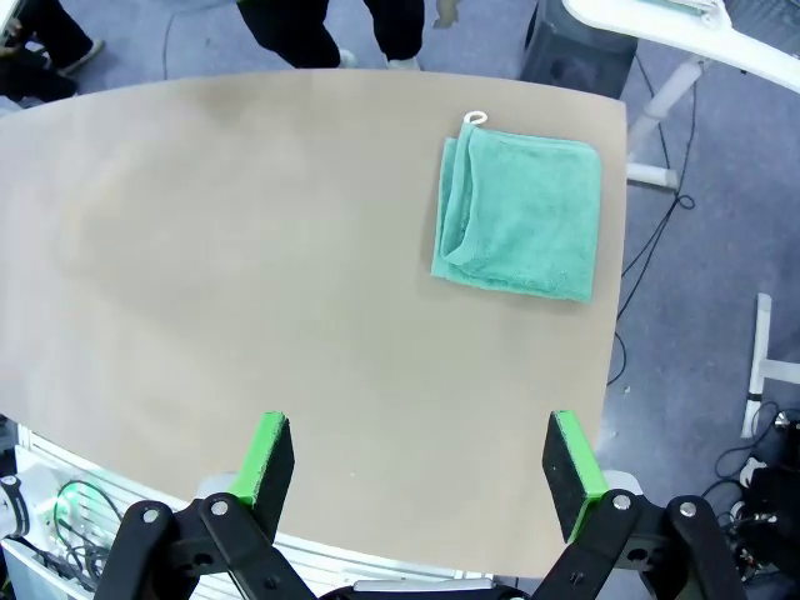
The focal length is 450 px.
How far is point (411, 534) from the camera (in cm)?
49.7
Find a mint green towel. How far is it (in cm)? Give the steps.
Position in the image: (519, 219)
Edges: (438, 197), (599, 215)
Size in the image = sqrt((599 - 438)**2 + (215 - 197)**2) = 162 px
True size ~ 17.9 cm
Depth = focal length * true size / size in the image = 450 * 17.9 / 162 = 49.7 cm
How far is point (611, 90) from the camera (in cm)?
110.3
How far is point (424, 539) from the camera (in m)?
0.49
